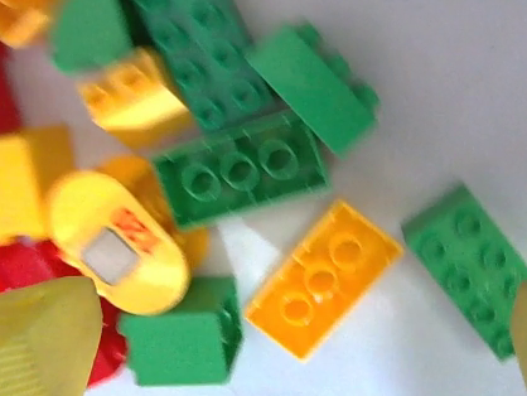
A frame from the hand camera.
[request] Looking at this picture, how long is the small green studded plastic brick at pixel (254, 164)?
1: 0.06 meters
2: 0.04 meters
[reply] 1
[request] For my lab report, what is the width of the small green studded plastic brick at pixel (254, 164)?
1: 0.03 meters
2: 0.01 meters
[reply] 1
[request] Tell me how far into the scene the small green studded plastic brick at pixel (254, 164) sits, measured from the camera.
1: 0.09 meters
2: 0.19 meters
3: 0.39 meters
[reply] 2
